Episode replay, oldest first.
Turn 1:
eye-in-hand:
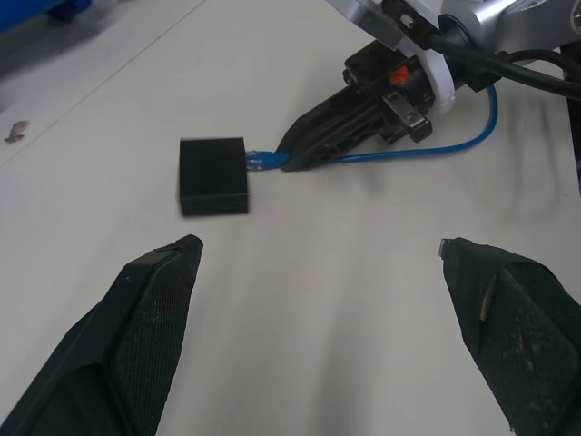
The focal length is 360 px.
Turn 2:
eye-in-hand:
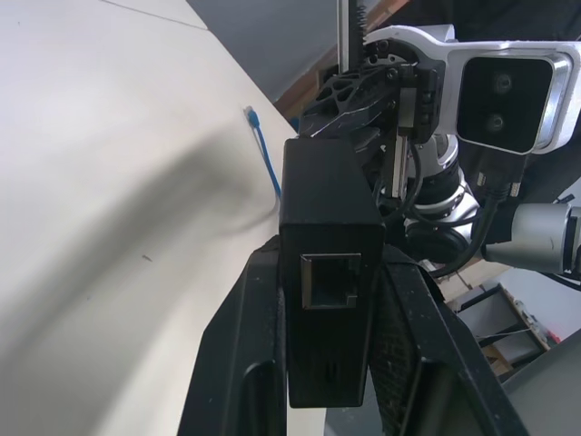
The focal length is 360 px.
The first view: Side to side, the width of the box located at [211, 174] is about 4.4 cm.
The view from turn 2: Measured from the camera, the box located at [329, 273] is 7.1 cm away.
